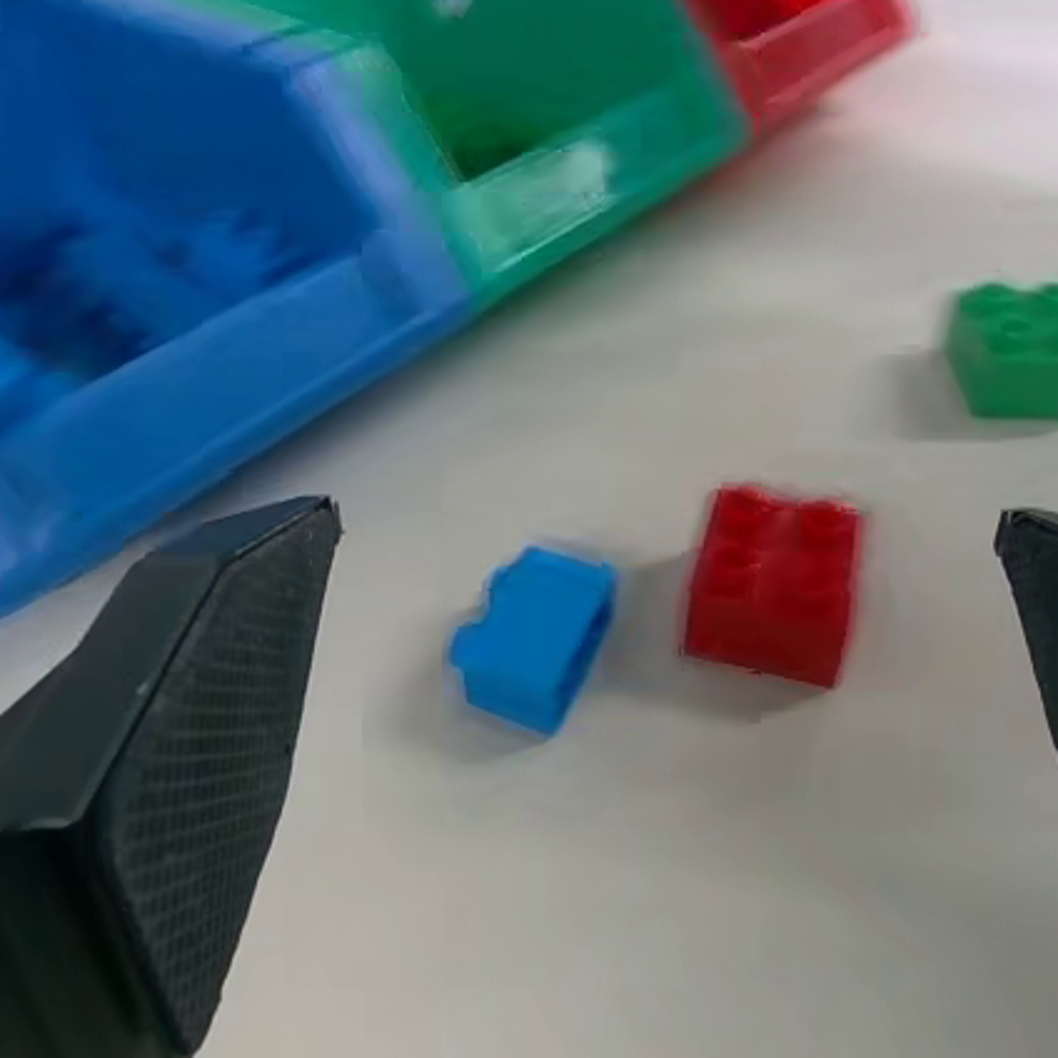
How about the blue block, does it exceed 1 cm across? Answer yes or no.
yes

